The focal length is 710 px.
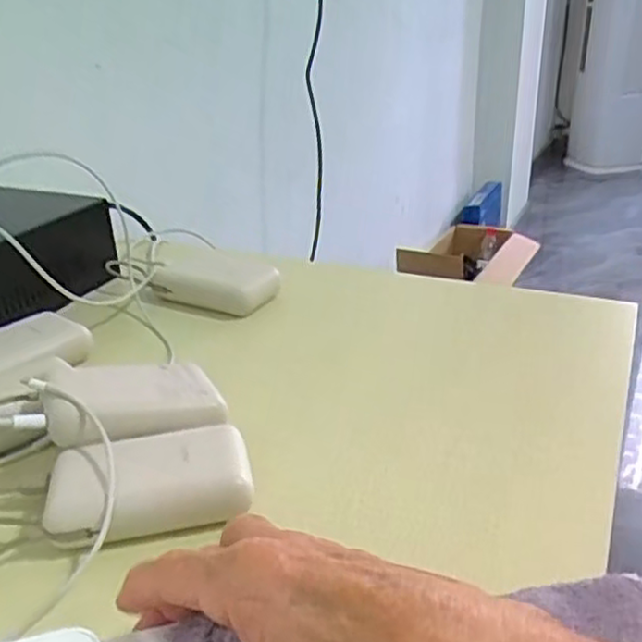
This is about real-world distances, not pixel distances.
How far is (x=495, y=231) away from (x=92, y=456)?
2.025 meters

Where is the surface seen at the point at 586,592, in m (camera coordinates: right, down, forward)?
(0.113, 0.115, 0.299)

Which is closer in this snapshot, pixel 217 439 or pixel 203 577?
pixel 203 577

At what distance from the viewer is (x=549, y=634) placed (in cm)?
21.5

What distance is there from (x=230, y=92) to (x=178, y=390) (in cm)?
101.9

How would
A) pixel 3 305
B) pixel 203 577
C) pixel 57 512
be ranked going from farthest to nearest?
pixel 3 305
pixel 57 512
pixel 203 577

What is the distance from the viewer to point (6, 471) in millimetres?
417

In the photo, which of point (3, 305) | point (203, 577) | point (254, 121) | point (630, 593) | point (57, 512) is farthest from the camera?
point (254, 121)

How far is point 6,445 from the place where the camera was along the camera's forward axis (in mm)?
425

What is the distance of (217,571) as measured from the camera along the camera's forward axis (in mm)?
238

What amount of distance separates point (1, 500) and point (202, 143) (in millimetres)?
1152

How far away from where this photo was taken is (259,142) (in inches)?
54.86

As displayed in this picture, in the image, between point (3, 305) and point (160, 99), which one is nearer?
point (3, 305)

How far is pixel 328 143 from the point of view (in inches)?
104.33

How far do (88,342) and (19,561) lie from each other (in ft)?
0.717

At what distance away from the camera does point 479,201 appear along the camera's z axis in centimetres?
254.8

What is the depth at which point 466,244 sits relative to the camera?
7.318ft

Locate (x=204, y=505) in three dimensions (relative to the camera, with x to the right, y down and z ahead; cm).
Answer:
(-5.9, 9.4, 36.3)

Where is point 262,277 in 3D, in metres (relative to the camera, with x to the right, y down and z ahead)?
(-0.051, -0.038, 0.625)

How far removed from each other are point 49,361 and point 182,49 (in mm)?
945

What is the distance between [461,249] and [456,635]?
2.120 metres

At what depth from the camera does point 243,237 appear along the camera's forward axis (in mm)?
1584

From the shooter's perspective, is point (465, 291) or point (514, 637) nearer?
point (514, 637)
